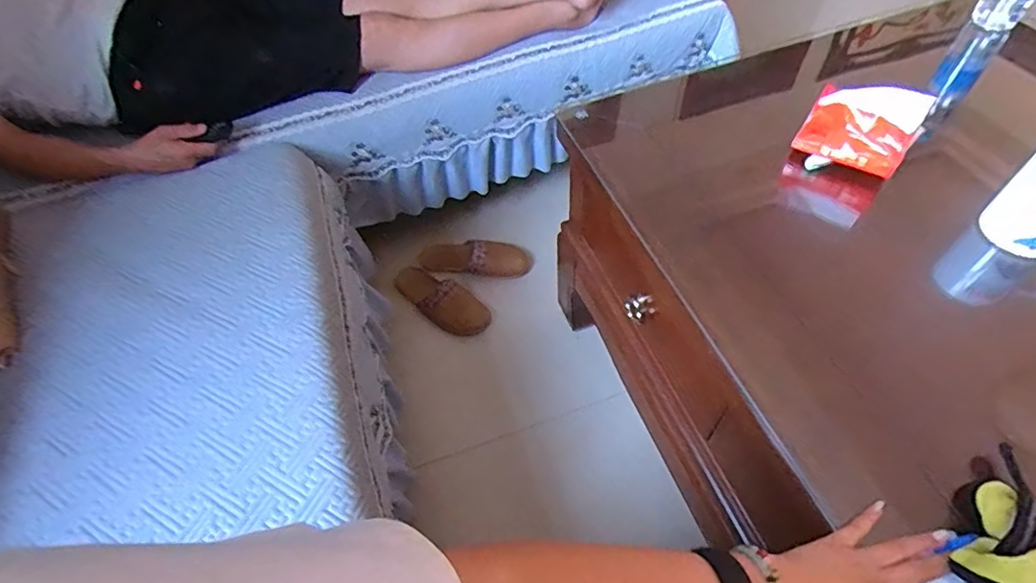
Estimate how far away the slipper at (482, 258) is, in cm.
131.9
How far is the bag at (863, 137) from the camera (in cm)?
65.8
